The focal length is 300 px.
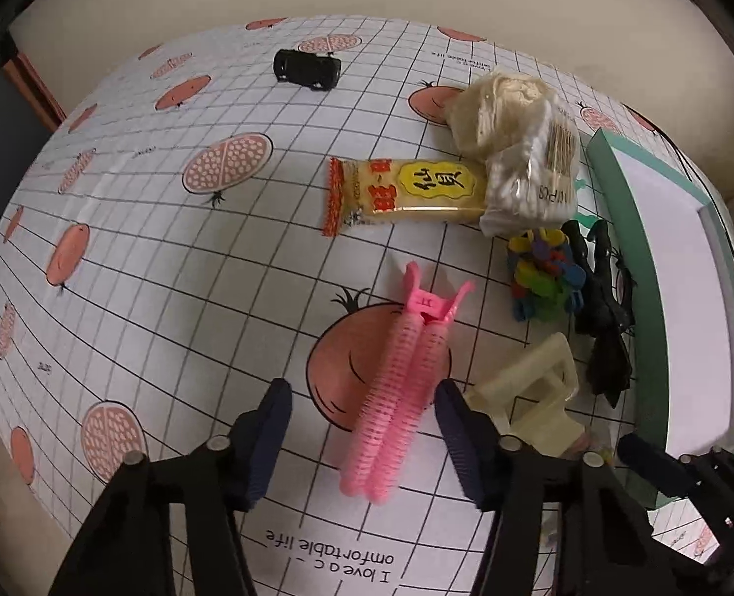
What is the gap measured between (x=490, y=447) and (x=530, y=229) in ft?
0.349

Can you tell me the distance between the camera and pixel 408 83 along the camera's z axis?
8.12 inches

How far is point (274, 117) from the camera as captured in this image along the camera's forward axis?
191 mm

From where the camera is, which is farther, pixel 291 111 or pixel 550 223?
pixel 291 111

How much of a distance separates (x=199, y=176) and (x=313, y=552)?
9.22 inches

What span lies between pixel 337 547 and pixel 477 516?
0.224ft

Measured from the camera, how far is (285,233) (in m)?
0.157

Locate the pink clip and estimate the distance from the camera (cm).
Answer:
(402,388), 12.0 cm

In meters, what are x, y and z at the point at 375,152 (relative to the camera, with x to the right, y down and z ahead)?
(0.006, -0.092, 0.176)

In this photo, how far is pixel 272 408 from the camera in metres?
0.087

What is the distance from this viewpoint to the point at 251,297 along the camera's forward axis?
0.475 feet

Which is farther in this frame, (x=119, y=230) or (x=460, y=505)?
(x=119, y=230)

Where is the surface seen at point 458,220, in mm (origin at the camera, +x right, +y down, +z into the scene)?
(48, -41, 149)

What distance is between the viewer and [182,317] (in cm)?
14.1

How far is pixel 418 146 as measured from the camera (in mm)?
179

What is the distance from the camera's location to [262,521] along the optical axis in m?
0.109

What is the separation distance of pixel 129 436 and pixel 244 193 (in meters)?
0.161
